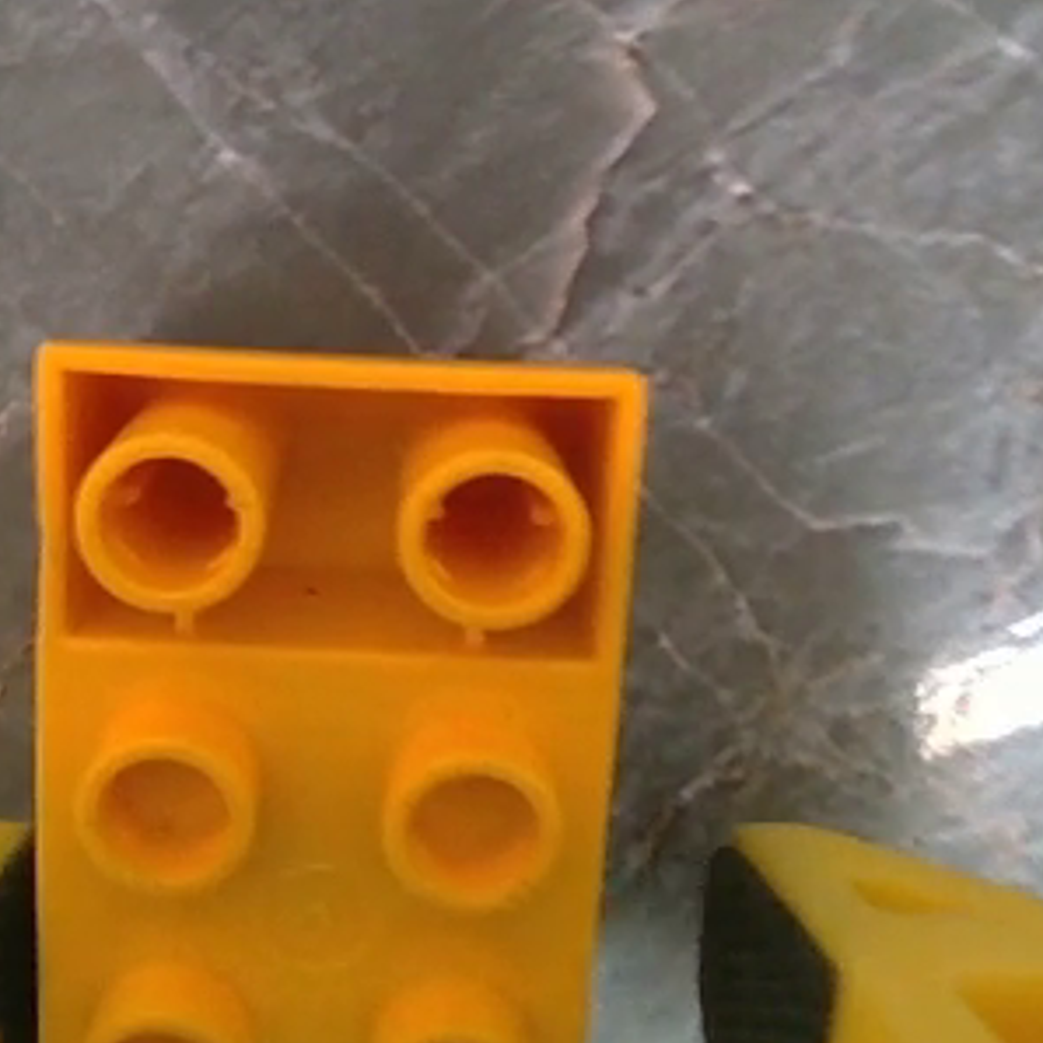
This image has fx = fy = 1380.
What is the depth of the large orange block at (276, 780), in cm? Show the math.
Physical size ≈ 3.1 cm
Opposite edges: (40, 780), (610, 780)
Size in the image = 610 - 40 = 570 px
Depth = focal length × physical size / size in the image = 1380 × 3.1 / 570 = 7.5 cm
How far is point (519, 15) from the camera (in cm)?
8.5
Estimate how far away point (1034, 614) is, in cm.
9.3
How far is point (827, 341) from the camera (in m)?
0.089
